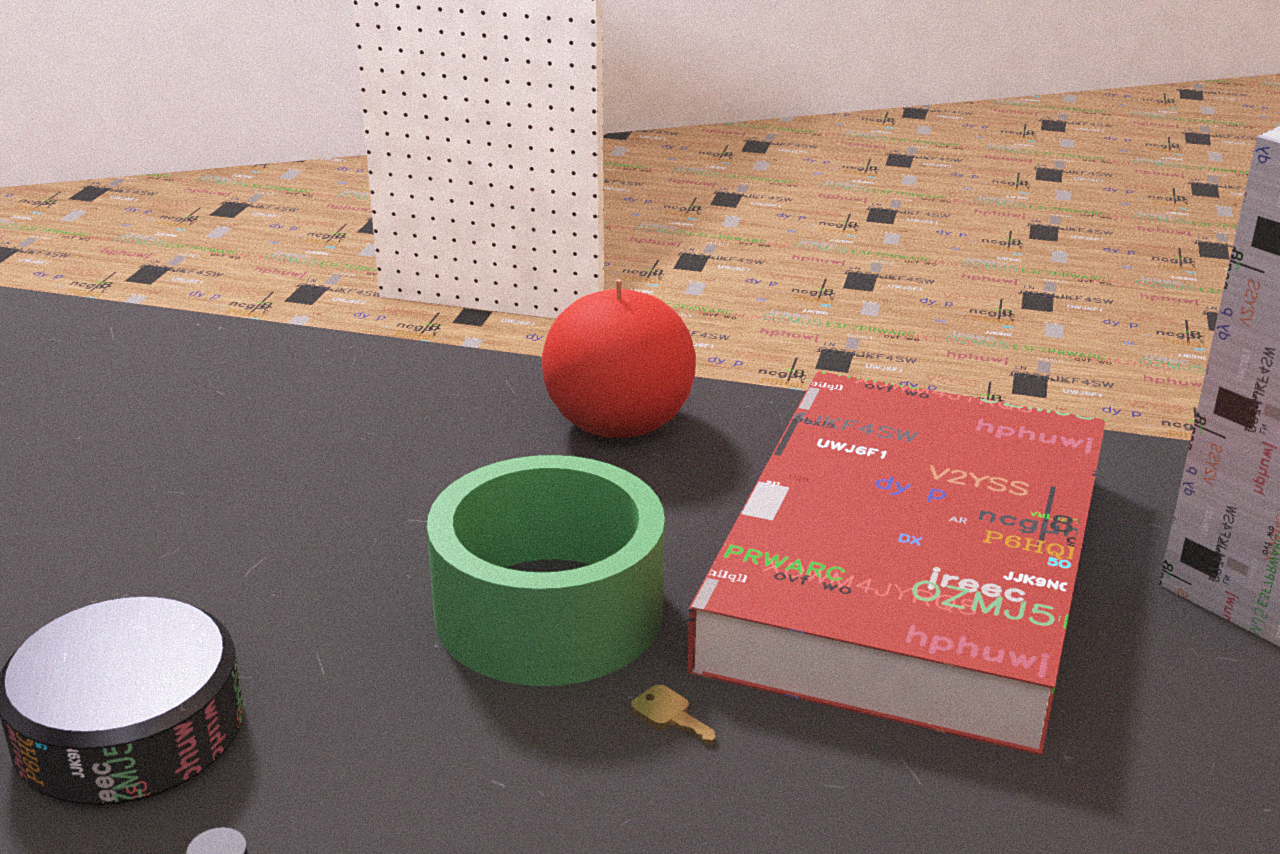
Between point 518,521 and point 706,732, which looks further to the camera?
point 518,521

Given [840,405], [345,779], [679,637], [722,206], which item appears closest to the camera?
[345,779]

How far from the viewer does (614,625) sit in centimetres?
60.7

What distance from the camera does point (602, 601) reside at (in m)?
0.597

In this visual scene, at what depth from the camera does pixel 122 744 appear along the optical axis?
53.7 cm

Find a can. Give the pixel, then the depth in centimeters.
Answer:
(121, 700), 55.0 centimeters

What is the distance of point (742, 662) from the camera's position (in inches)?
23.97

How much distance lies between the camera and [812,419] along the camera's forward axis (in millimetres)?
726

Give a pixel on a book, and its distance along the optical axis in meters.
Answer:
(906, 560), 0.628 meters

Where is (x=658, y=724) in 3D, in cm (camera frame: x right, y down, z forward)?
(0.7, 11.4, 58.8)

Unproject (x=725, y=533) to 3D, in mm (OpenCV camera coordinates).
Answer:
(39, 49, 703)

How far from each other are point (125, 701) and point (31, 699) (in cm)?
3.4

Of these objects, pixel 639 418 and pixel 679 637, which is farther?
pixel 639 418

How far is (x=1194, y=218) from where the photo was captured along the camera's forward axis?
331.9cm

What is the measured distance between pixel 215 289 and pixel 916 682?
2605 millimetres

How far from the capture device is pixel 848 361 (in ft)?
9.023

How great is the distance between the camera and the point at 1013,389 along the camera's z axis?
2.665 m

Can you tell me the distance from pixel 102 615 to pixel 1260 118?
12.535ft

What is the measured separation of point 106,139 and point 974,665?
3244mm
